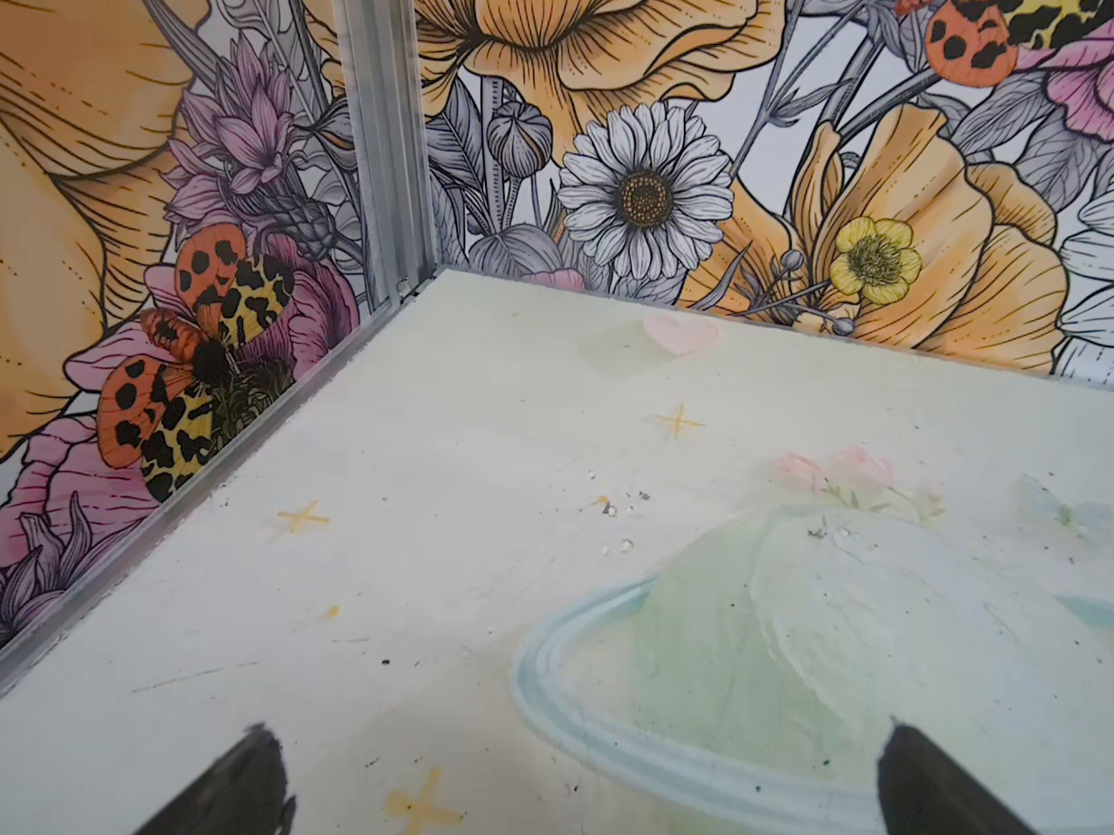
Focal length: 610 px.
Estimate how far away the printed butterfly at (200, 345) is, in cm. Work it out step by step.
Actual size ≈ 12.7 cm
Edges: (140, 464), (248, 253)
Size in the image = √((248 - 140)² + (464 - 253)²) = 237 px
Distance from the camera = focal length · actual size / size in the image = 610 · 12.7 / 237 = 32.7 cm
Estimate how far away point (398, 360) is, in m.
0.38
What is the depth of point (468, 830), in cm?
18.4
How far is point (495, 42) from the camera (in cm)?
41.9
